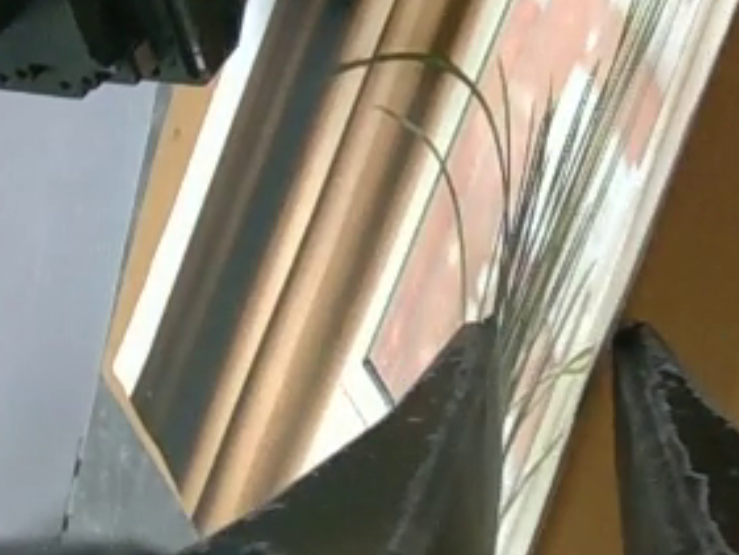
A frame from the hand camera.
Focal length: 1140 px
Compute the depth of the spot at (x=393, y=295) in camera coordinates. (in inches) 12.3 inches
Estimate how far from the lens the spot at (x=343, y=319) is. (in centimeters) 33.3 centimeters
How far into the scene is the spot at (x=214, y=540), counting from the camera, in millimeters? 82 millimeters
